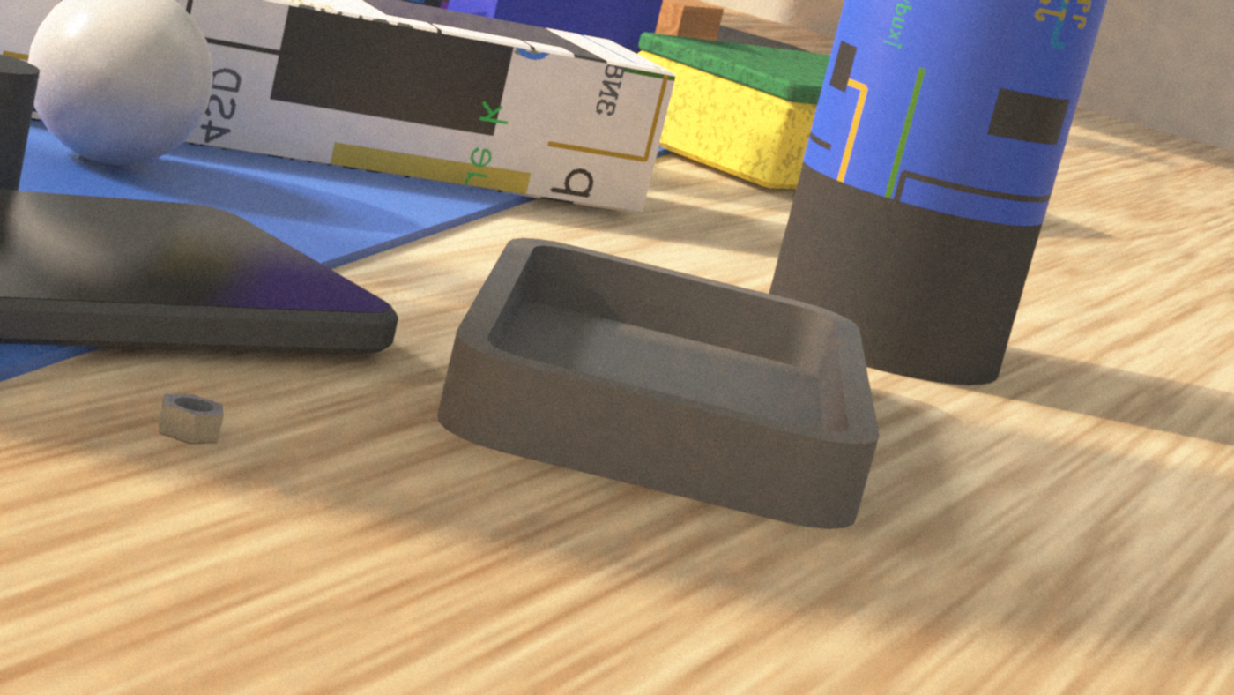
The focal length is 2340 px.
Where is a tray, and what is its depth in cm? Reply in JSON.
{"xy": [673, 356], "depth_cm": 50.3}
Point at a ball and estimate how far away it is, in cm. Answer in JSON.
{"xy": [121, 78], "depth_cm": 53.2}
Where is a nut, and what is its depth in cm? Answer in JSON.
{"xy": [190, 419], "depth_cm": 37.7}
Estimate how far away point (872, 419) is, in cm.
43.5
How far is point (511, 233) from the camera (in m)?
0.604
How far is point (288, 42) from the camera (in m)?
0.603
